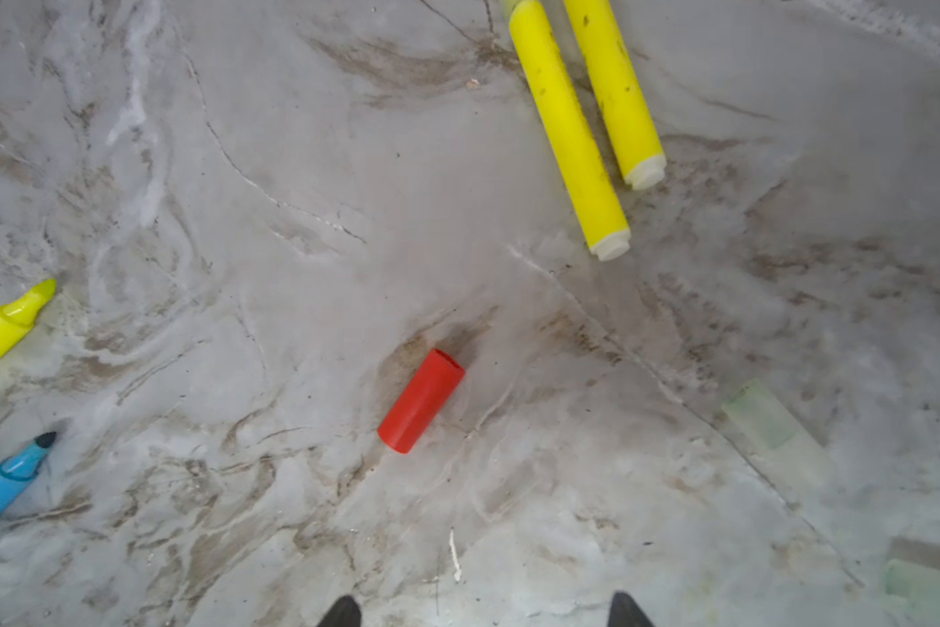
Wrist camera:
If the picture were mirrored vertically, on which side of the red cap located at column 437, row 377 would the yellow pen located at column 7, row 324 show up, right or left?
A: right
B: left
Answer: B
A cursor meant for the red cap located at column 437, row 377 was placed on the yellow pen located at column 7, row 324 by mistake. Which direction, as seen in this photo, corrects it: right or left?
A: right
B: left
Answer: A
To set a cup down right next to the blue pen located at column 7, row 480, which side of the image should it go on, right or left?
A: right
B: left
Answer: B
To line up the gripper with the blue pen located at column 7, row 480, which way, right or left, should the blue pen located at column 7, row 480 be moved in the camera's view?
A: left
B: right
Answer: B
